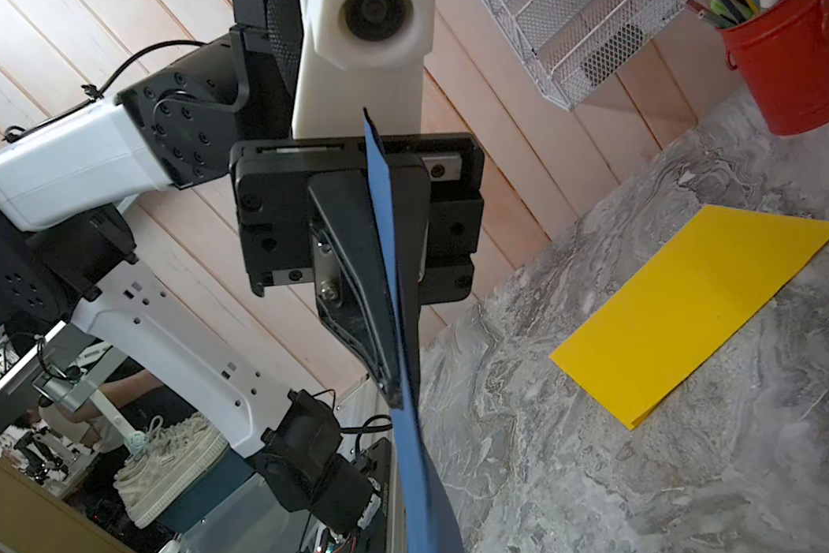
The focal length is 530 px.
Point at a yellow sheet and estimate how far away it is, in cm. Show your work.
Pixel: (723, 266)
Edges: (590, 394), (775, 215)
Apparent size = sqrt((775 - 590)^2 + (394 - 215)^2) = 257 px
Actual size ≈ 20.8 cm
Depth = focal length * actual size / apparent size = 530 * 20.8 / 257 = 42.9 cm
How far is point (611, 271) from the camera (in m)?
0.566
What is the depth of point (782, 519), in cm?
28.3
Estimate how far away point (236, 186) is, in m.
0.192
